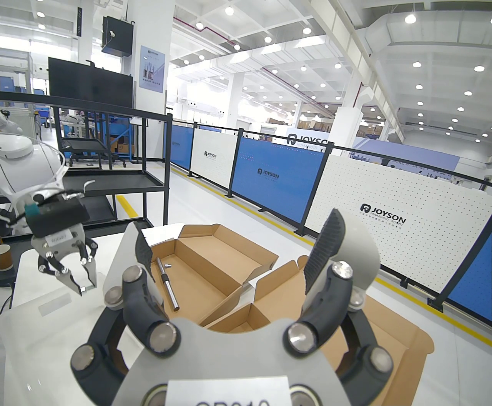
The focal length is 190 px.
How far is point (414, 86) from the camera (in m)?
3.85
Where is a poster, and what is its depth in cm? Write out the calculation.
Position in the image: (152, 61)
Edges: (150, 89), (153, 50)
Size in pixels = √((153 - 150)² + (89 - 50)²) = 39 px
True size ≈ 54.6 cm
Depth = focal length × true size / size in pixels = 190 × 54.6 / 39 = 266.0 cm
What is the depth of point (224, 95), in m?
5.87
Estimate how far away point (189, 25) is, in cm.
364.9
